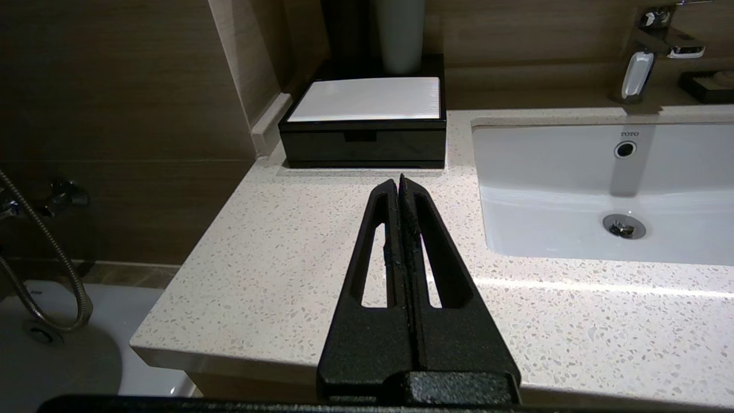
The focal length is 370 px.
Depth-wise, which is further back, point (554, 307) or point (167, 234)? Point (167, 234), it's more distant.
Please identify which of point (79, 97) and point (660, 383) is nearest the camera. It's point (660, 383).
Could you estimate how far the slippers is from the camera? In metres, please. I can't spot any slippers.
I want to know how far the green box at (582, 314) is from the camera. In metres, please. This photo doesn't show any green box.
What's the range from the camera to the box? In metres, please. It's about 0.473 m away.
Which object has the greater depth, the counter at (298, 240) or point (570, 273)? The counter at (298, 240) is more distant.
